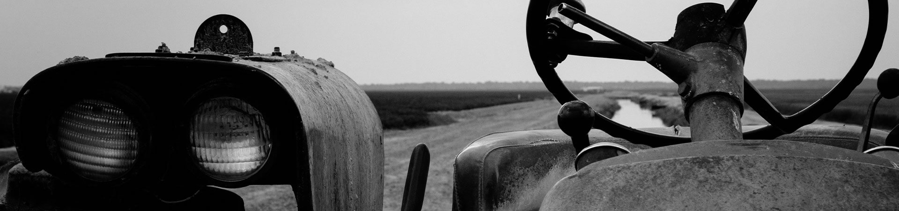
Estimate the camera's range to the spot at pixel 714,37. [cm] A rough figure will do.
95
How far does the ribbed glass lens at 229,138 sit from the spot at pixel 622,178? [cm] A rough figure will do.
45
Depth of the spot at pixel 622,178 from the viewer? [cm] A rough figure will do.
60
Tell me how far into the scene the spot at pixel 240,87 sits, measured from the camera. [cm] A rough figure will do.
77
